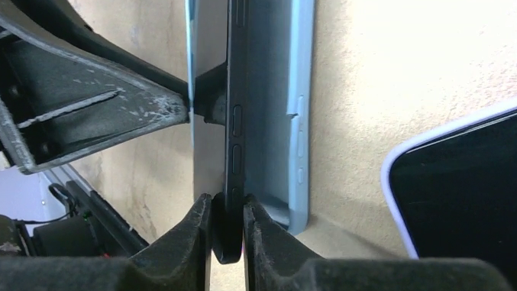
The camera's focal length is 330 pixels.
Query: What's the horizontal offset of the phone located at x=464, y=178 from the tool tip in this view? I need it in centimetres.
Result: Close to 6.9 cm right.
